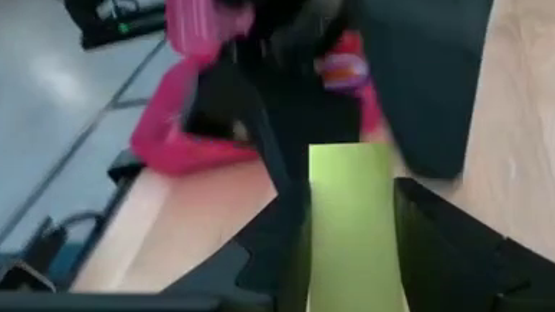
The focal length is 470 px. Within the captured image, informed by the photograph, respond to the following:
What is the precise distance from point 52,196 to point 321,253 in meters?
2.258

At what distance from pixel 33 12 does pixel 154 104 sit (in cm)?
508.6

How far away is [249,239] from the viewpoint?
0.249 feet

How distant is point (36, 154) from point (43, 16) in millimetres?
2567

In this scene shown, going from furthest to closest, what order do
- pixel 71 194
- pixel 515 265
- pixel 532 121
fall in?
pixel 71 194
pixel 532 121
pixel 515 265

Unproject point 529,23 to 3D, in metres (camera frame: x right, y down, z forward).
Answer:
(0.207, -0.108, 0.361)

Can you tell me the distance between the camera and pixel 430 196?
94 millimetres

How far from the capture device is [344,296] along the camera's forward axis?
100mm

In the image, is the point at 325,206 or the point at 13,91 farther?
the point at 13,91

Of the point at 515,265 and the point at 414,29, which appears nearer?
the point at 515,265

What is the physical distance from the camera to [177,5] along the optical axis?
50.3 centimetres

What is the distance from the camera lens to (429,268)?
0.266 ft

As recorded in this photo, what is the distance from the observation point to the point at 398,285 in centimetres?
9.9

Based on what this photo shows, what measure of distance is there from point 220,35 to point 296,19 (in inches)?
14.13

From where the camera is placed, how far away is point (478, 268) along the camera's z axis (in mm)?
65

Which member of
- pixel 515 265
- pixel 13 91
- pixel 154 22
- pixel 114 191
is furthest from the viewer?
pixel 13 91

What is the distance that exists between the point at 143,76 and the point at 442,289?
9.180 feet

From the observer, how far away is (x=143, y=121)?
0.415 m

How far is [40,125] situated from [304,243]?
9.751 feet

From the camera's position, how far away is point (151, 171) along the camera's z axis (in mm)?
426

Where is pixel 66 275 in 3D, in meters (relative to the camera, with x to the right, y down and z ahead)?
(-0.157, 0.088, 0.364)

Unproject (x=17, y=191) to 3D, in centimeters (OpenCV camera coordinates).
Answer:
(-121.6, 16.4, 226.5)
